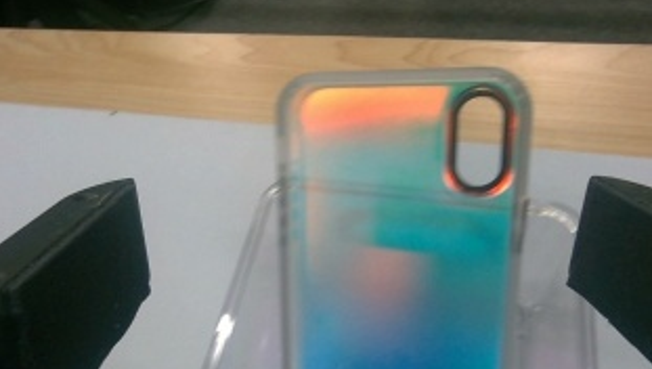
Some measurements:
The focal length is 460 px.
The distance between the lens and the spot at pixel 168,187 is 10.1 inches.
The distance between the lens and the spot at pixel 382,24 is 53.9 inches.
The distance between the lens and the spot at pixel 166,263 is 9.1 inches.
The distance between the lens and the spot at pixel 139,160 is 10.8 inches.
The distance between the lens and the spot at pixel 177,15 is 60.5 inches.
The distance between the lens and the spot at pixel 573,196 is 8.7 inches.
